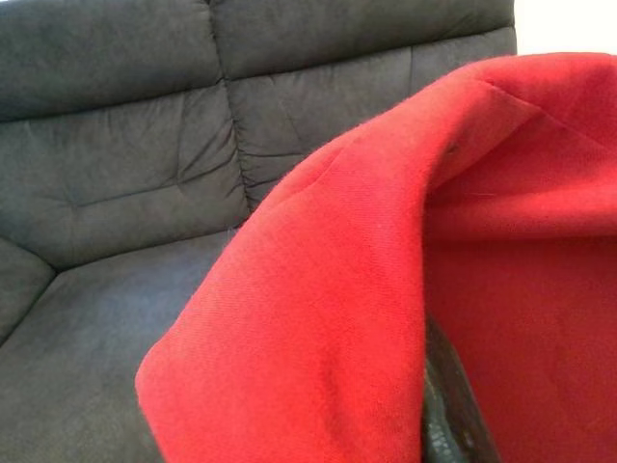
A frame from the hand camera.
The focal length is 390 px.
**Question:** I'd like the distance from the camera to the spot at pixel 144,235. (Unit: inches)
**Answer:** 34.5 inches

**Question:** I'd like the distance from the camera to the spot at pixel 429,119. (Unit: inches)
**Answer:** 2.8 inches

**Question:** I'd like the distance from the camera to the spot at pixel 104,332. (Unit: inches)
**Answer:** 25.2 inches

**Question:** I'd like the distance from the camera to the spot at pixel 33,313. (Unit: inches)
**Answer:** 29.3 inches

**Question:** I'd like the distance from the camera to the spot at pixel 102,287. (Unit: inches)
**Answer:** 30.0 inches

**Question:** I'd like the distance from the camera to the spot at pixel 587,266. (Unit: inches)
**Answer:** 3.9 inches

